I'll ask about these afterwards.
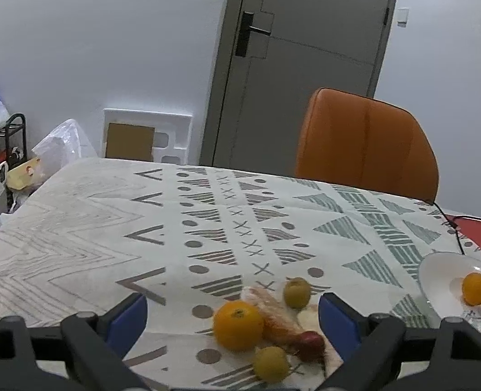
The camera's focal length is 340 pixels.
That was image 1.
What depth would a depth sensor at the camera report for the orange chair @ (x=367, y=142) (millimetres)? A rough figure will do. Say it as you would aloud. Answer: Eight hundred ninety-one millimetres.
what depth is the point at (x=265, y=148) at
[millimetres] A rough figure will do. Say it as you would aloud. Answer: One thousand eight hundred forty-one millimetres.
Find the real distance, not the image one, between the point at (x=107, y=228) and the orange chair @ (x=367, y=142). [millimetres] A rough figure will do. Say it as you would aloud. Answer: Seven hundred fifty-eight millimetres.
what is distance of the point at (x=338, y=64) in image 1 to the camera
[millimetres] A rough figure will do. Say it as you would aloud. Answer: One thousand six hundred eighty-eight millimetres.
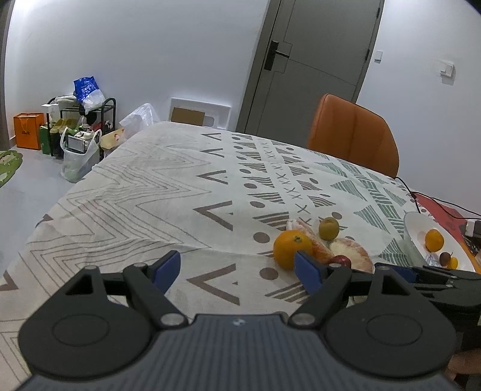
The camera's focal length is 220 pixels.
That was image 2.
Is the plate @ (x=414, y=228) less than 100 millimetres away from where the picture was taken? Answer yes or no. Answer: No.
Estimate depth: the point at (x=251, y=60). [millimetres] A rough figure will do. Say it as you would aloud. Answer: One thousand three hundred ninety millimetres.
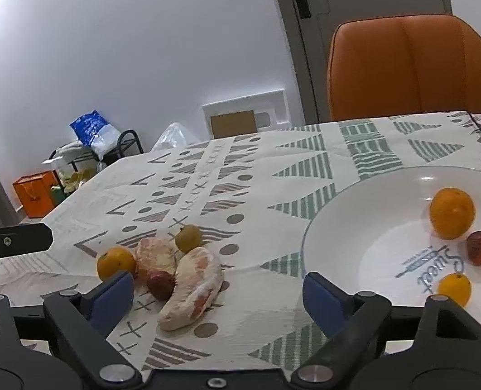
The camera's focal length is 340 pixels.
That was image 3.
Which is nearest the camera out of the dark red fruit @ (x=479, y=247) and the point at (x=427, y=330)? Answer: The point at (x=427, y=330).
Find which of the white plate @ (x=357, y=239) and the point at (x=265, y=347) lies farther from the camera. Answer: The white plate @ (x=357, y=239).
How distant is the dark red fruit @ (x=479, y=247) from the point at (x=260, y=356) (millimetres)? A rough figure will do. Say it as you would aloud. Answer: One hundred seventy-six millimetres.
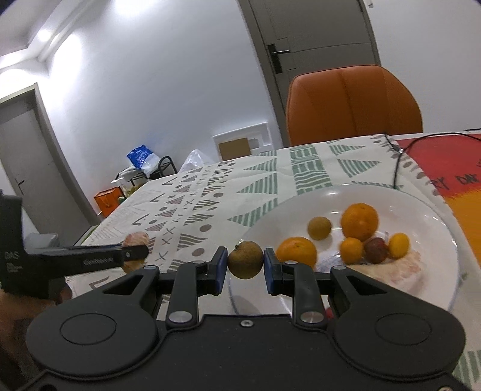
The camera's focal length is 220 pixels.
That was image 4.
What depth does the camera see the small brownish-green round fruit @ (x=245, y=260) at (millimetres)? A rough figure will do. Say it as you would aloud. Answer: One hundred twenty-seven millimetres.
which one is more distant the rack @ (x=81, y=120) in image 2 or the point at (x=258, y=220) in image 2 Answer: The rack @ (x=81, y=120) in image 2.
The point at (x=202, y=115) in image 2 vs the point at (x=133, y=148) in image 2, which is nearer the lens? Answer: The point at (x=133, y=148) in image 2.
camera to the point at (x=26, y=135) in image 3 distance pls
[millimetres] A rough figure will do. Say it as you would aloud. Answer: Two thousand one hundred eighty-nine millimetres.
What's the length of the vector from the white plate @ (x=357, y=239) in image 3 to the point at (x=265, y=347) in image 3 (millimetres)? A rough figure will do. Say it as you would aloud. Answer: One hundred fourteen millimetres.
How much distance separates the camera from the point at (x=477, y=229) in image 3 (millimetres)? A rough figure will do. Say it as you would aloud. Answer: Two hundred thirty-three millimetres.
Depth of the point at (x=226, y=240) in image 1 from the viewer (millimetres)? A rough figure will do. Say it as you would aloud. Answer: Three hundred seventy-eight millimetres.
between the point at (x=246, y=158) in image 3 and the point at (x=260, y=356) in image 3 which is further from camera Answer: The point at (x=246, y=158) in image 3.
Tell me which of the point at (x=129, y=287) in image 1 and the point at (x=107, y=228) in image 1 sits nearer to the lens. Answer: The point at (x=129, y=287) in image 1.
